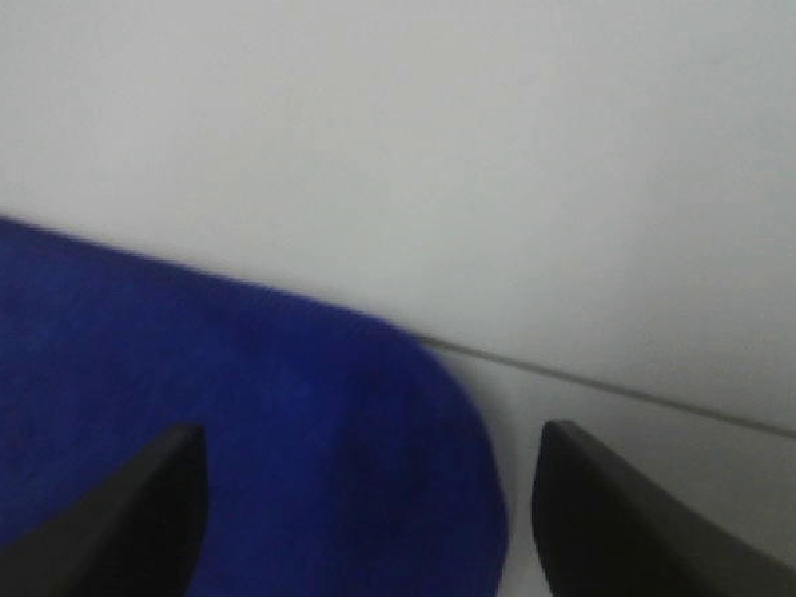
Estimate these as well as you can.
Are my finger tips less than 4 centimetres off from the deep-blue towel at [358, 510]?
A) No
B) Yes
A

